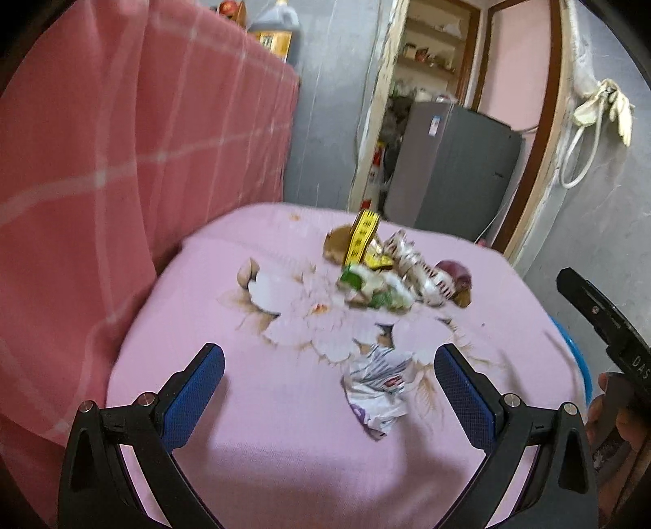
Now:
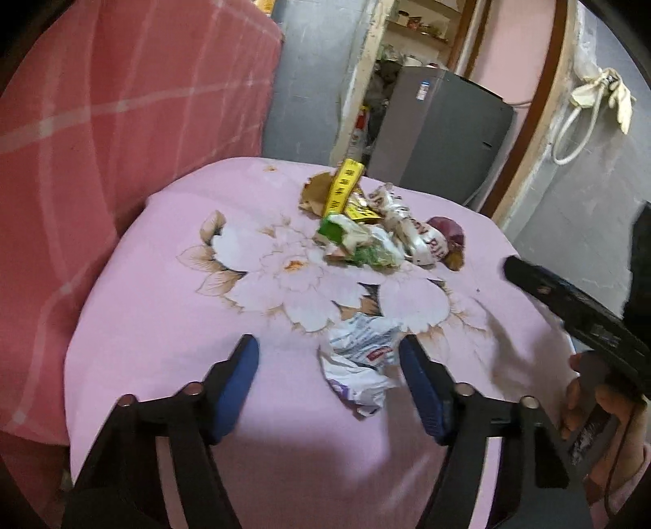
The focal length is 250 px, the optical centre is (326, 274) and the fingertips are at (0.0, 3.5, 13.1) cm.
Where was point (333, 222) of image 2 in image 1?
[352, 272]
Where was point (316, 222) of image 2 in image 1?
[338, 270]
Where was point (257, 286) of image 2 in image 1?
[289, 325]
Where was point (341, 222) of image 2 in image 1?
[360, 272]
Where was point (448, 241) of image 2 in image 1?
[456, 282]
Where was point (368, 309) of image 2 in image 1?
[383, 345]
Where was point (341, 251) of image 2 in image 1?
[360, 297]
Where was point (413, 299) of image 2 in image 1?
[421, 336]
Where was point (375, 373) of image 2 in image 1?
[391, 397]
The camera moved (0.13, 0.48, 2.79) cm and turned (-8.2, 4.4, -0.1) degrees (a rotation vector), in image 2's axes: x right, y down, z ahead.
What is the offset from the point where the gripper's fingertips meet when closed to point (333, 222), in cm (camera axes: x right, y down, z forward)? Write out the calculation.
Match in image 1: (352, 272)
Lens distortion: too large to triangulate
Depth by eye ≈ 15.6 cm
Right of the camera = (x - centre x) · depth / focal length = (333 - 326) · 15.6 / 250 = 0.4 cm
Down from the camera = (y - centre y) · depth / focal length = (222 - 274) · 15.6 / 250 = -3.2 cm
From the fingertips = (right, down, depth) - fingertips = (0.4, -3.2, 15.6) - (0.0, 3.5, 13.1) = (0.4, -6.7, 2.5) cm
Between the fingers? no
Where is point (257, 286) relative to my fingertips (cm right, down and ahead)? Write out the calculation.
Match in image 1: (289, 325)
Lens distortion: too large to triangulate
Depth by eye ≈ 14.4 cm
Right of the camera = (x - centre x) · depth / focal length = (257 - 326) · 14.4 / 250 = -4.0 cm
Down from the camera = (y - centre y) · depth / focal length = (286 - 274) · 14.4 / 250 = 0.7 cm
From the fingertips = (right, down, depth) - fingertips = (-4.0, 0.7, 14.4) - (0.0, 3.5, 13.1) = (-4.0, -2.8, 1.3) cm
Between the fingers? no
